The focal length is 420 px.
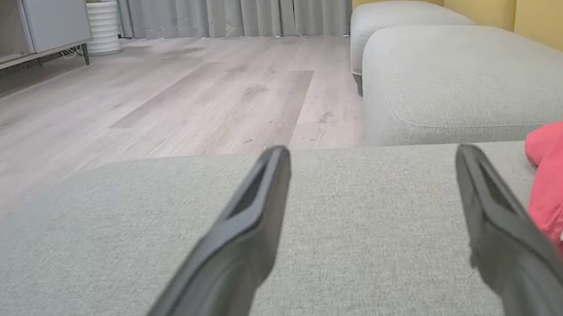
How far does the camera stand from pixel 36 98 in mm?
2238

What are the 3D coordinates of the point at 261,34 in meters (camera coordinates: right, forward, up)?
(-0.170, 3.734, 1.081)

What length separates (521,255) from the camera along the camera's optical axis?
6.9cm

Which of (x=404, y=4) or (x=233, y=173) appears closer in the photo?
(x=233, y=173)

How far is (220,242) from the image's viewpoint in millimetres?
80

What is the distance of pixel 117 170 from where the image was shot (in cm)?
50.9

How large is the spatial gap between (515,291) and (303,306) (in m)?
0.208

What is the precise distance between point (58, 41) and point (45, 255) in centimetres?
260.2

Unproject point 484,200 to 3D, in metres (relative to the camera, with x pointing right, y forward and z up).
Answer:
(0.041, 0.080, -0.009)

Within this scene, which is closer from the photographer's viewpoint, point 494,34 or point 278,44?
point 494,34

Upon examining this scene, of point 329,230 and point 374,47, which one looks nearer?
point 329,230

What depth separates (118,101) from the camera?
209.1 centimetres

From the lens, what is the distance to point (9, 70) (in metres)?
2.864

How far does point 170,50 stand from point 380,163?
3094 millimetres

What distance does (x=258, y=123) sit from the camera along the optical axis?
168.4 centimetres

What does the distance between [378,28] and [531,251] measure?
5.728ft

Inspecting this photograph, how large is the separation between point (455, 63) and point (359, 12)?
60.88 inches

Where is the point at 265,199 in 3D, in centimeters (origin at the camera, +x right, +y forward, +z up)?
(-0.3, 8.9, -0.8)

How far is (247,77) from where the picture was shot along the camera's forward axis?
238.5cm

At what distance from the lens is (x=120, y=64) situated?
287.8 cm

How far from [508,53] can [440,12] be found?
113.3cm

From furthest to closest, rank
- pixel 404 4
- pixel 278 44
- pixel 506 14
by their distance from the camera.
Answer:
pixel 278 44 → pixel 404 4 → pixel 506 14

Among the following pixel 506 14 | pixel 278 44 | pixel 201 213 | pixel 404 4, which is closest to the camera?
pixel 201 213
